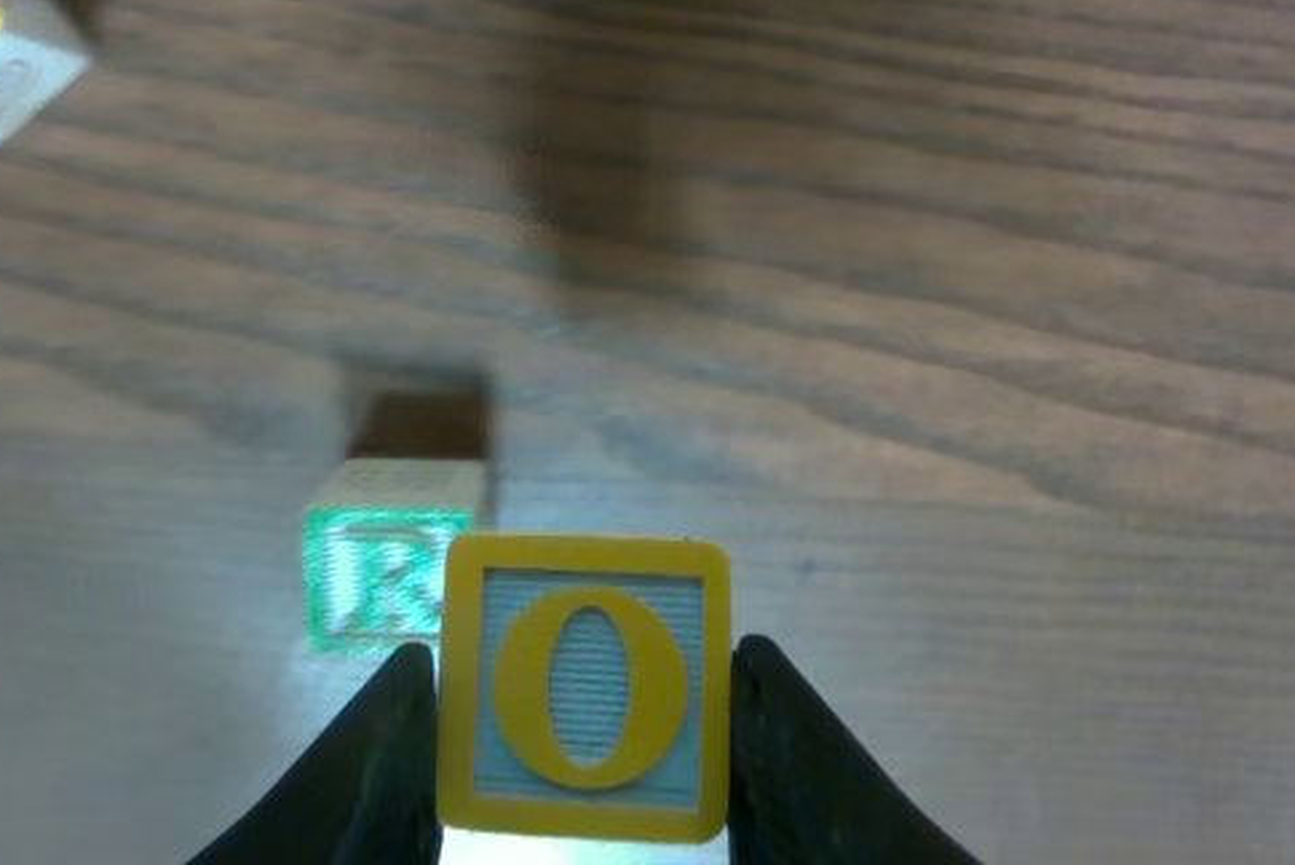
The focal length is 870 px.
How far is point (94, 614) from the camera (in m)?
0.186
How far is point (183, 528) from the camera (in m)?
0.183
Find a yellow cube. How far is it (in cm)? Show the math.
Pixel: (587, 633)
Edges: (443, 682), (729, 692)
Apparent size = √((729 − 443)² + (692 − 682)²) = 286 px
True size ≈ 2.8 cm
Depth = focal length × true size / apparent size = 870 × 2.8 / 286 = 8.5 cm
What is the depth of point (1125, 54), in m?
0.167
